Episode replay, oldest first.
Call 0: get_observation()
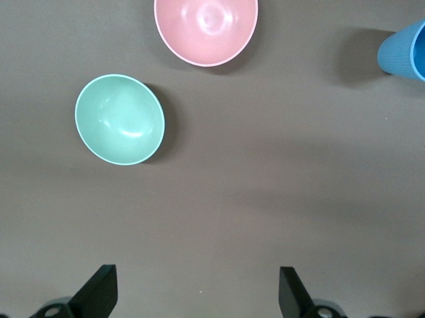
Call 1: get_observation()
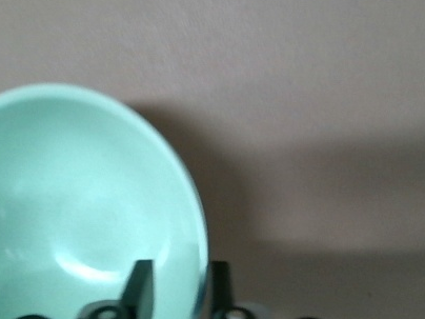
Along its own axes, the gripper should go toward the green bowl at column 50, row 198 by 7.0 centimetres left and 2.3 centimetres up.
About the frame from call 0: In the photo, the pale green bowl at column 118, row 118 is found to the left of the gripper.
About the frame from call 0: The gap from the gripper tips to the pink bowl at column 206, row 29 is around 36.2 centimetres.
